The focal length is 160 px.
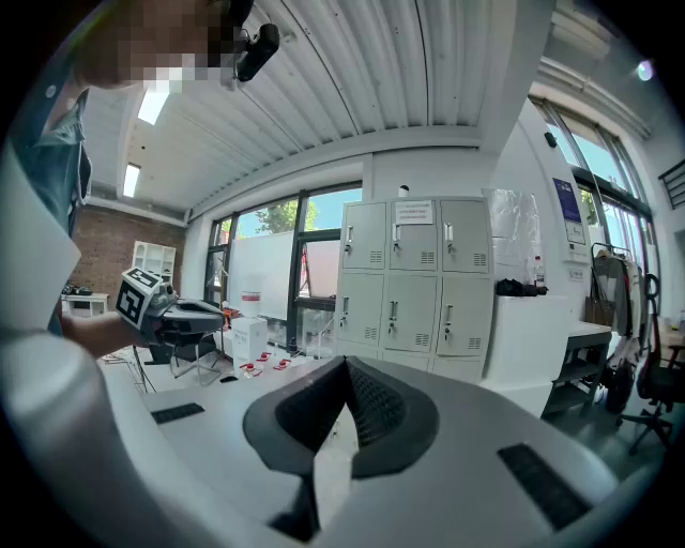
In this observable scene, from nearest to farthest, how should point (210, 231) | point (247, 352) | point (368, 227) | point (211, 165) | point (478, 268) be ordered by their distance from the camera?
point (478, 268), point (368, 227), point (247, 352), point (211, 165), point (210, 231)

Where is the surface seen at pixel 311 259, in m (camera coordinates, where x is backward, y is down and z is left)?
(-2.138, -0.201, 0.444)

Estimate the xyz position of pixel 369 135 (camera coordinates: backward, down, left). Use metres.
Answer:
(-1.487, -1.580, -0.282)

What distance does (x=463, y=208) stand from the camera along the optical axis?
0.802 meters

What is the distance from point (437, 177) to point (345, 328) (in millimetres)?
1613

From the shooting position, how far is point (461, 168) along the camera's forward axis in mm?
1224

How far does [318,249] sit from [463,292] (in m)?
1.728

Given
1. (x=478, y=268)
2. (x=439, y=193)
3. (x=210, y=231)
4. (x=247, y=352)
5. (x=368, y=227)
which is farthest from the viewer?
(x=210, y=231)

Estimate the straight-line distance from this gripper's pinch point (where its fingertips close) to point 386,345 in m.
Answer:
0.914

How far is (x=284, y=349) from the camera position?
2.049 meters

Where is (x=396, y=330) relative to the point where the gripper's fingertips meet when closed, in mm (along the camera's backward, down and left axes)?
(-783, 273, -308)

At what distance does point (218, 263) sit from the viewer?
10.104 feet

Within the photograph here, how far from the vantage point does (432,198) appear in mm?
874

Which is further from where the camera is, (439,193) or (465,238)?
(439,193)

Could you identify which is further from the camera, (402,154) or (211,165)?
(211,165)

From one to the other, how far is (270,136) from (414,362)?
2700 mm

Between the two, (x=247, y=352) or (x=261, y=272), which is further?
(x=261, y=272)

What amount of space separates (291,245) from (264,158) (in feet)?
4.567

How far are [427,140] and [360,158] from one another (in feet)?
2.495

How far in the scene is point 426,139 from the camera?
1269mm

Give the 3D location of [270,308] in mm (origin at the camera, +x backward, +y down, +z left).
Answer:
(-2309, 526, 1141)

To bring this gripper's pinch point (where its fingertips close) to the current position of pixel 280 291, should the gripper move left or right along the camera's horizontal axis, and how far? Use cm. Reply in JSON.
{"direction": "left", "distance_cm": 92.3}

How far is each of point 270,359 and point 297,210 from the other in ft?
6.528

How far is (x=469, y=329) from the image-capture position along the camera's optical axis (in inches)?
29.16

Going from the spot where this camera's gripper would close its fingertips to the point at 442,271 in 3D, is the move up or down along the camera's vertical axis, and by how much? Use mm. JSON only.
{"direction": "up", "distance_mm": 71}

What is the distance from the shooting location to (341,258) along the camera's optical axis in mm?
1062

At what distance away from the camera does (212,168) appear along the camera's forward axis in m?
1.929
